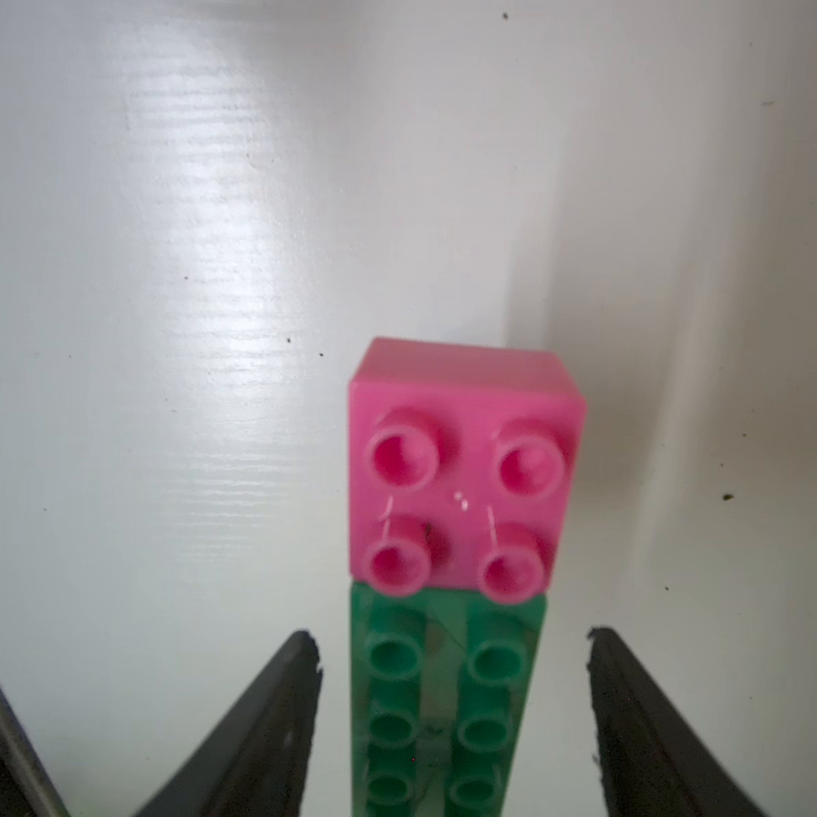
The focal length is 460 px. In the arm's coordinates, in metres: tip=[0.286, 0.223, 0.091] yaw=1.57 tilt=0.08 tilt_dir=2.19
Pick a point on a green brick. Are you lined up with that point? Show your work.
Green brick: at (442, 707)
Going straight down, the gripper lands at: (446, 664)
Error right in the image ≈ -0.001 m
Error up in the image ≈ -0.002 m
Image right, in the arm's axes = (cos(yaw), sin(yaw)) = (cos(1.57), sin(1.57)) = (0.001, 1.000)
Image up, in the arm's axes = (-sin(yaw), cos(yaw)) = (-1.000, 0.001)
Move = error right × image right + error up × image up = -0.001 × (0.001, 1.000) + (-0.002) × (-1.000, 0.001) = (0.002, -0.001) m
New position = tip + move = (0.286, 0.223) + (0.002, -0.001) = (0.288, 0.222) m
Length of the move = √(0.002² + (-0.001)²) = 0.002 m
Lined up (within 0.02 m)? 0.002 < 0.02, so yes
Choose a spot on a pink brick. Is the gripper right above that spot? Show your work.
Pink brick: at (463, 466)
Going straight down, the gripper lands at: (446, 664)
Error right in the image ≈ 0.003 m
Error up in the image ≈ 0.046 m
Image right, in the arm's axes = (cos(yaw), sin(yaw)) = (cos(1.57), sin(1.57)) = (0.001, 1.000)
Image up, in the arm's axes = (-sin(yaw), cos(yaw)) = (-1.000, 0.001)
Move = error right × image right + error up × image up = 0.003 × (0.001, 1.000) + 0.046 × (-1.000, 0.001) = (-0.046, 0.003) m
New position = tip + move = (0.286, 0.223) + (-0.046, 0.003) = (0.240, 0.226) m
Length of the move = √((-0.046)² + 0.003²) = 0.046 m
Lined up (within 0.02 m)? 0.046 ≥ 0.02, so no
